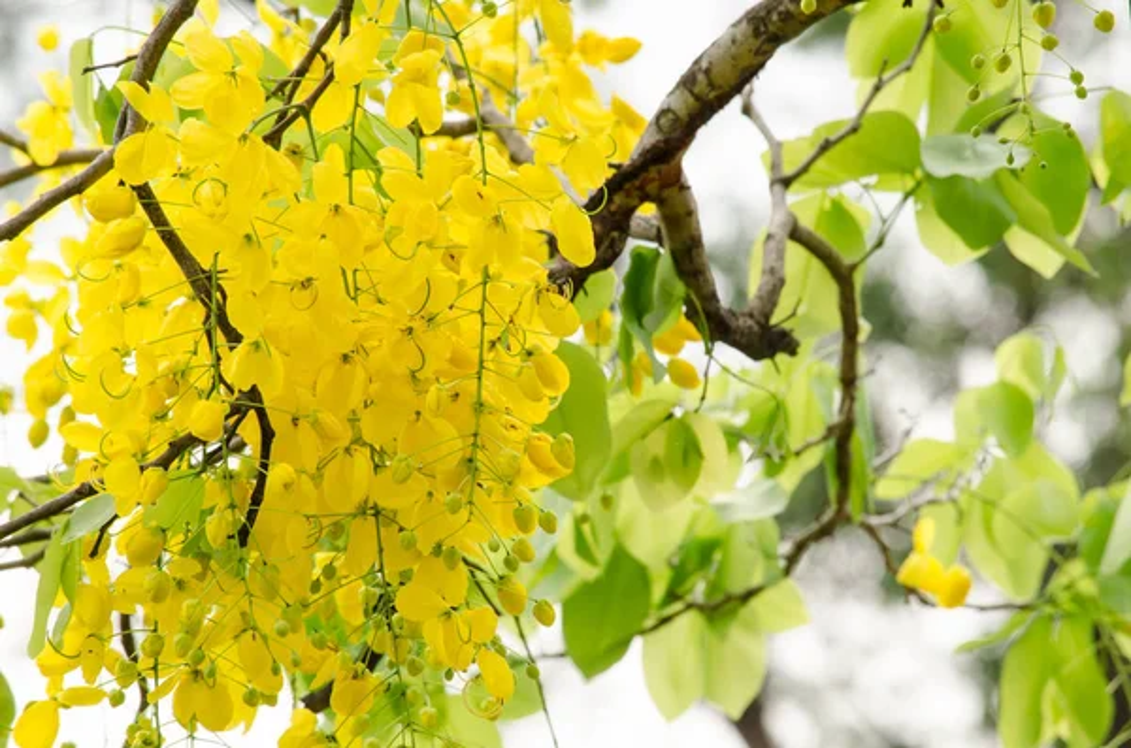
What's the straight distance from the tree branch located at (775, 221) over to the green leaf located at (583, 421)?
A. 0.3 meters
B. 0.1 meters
A
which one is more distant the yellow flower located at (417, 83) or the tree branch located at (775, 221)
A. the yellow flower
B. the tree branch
B
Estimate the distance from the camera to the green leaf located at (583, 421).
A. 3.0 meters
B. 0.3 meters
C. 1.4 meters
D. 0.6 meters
C
